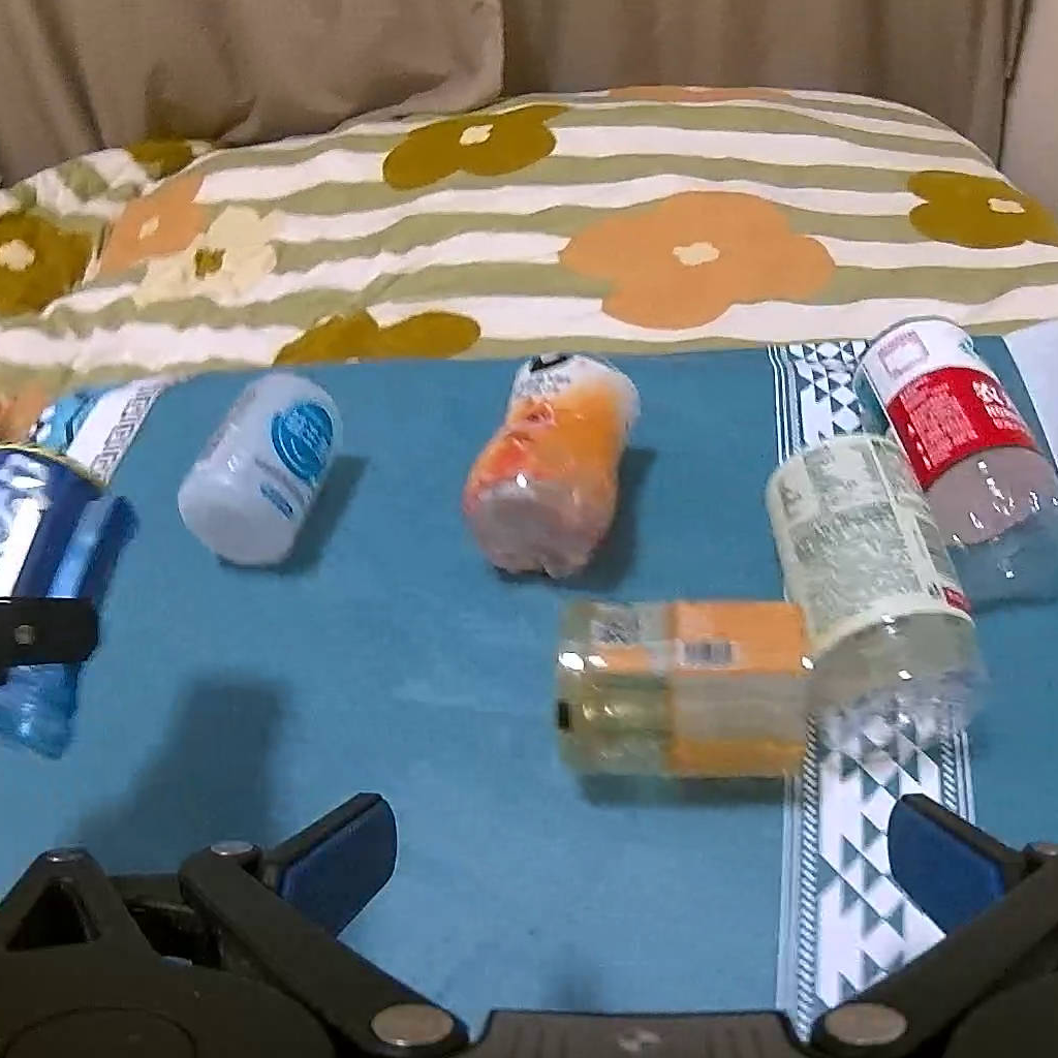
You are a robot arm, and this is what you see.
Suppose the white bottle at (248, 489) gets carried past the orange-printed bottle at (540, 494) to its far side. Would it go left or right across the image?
right

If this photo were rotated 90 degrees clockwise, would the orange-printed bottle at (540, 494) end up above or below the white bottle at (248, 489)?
below

